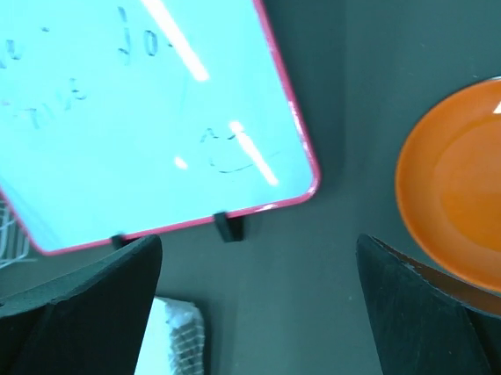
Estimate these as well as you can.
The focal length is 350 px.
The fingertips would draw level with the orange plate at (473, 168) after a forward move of 97 mm.
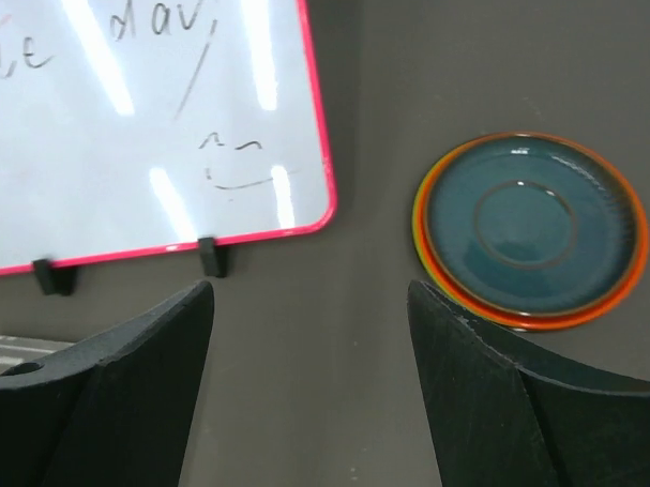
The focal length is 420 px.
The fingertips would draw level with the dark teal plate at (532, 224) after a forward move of 119 mm.
